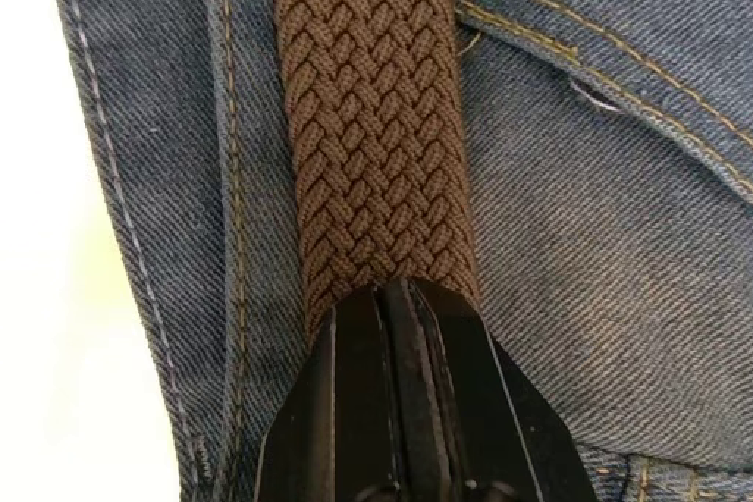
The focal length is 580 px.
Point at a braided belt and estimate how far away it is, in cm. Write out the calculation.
Pixel: (376, 122)
Opposite edges: (289, 133), (459, 115)
Size in pixels = sqrt((459 - 289)^2 + (133 - 115)^2) = 171 px
True size ≈ 2.7 cm
Distance from the camera = focal length * true size / size in pixels = 580 * 2.7 / 171 = 9.2 cm
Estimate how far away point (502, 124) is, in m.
0.096
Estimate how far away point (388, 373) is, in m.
0.065
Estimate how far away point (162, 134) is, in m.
0.090
